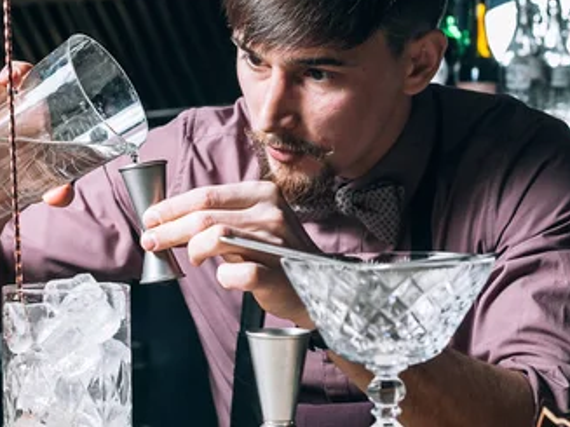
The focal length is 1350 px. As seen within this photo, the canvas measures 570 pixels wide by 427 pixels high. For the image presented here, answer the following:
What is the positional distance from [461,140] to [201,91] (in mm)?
1610

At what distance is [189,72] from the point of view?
11.4 feet

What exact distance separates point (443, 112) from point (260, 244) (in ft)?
3.02

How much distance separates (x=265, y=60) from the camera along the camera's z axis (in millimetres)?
1706

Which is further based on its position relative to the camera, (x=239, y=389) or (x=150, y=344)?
(x=150, y=344)

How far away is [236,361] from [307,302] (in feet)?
2.39

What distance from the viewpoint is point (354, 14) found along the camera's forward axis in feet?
5.65

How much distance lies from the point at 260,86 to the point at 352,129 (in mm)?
143

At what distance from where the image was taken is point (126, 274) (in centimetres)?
203

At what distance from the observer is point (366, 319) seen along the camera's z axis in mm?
1076

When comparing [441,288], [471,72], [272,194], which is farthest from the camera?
[471,72]

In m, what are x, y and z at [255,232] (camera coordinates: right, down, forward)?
(-0.03, 0.02, 1.23)

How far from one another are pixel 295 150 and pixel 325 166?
50 millimetres

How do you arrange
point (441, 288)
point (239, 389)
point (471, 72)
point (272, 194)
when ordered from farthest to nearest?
point (471, 72) > point (239, 389) > point (272, 194) > point (441, 288)

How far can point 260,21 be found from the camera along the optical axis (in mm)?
1687

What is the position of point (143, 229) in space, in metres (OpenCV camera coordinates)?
(-0.13, 0.01, 1.24)

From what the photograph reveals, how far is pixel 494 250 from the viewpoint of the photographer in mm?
1862

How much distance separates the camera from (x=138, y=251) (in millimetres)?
1999

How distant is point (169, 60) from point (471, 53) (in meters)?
0.79

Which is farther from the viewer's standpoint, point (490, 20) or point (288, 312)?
point (490, 20)

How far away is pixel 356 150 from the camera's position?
1822mm

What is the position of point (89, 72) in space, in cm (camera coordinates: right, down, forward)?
(-19, -13, 129)
